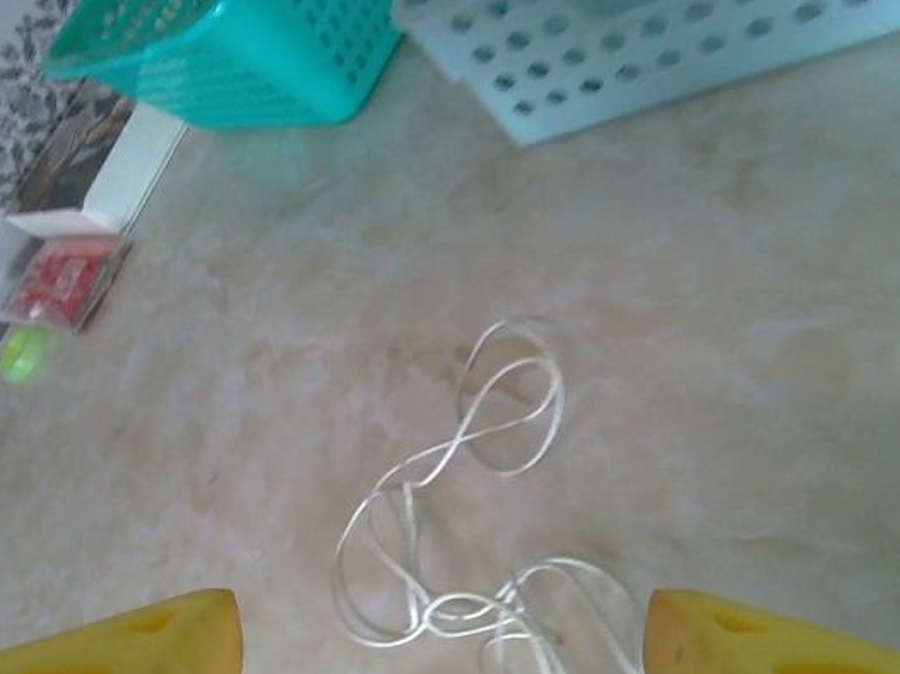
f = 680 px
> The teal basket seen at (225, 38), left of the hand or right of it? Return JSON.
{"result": "left"}
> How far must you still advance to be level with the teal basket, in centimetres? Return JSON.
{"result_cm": 28.0}
